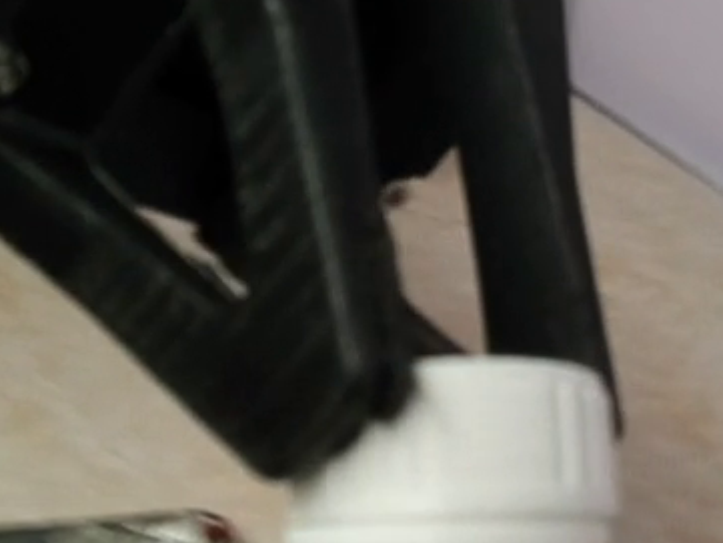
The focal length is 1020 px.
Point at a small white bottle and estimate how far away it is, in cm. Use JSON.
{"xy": [475, 501], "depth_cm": 7.5}
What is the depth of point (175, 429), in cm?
48.2
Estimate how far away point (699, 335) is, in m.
0.60
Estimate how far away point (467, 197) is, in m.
0.12
